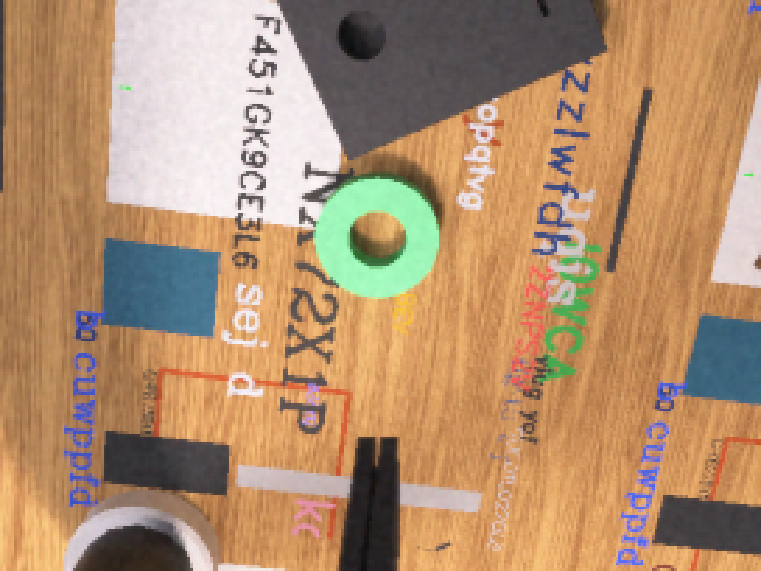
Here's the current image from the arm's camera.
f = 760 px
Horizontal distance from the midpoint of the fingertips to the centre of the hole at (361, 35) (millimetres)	81 mm
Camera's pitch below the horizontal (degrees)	71°
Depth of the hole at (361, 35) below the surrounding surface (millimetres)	23 mm
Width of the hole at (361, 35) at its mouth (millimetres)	24 mm
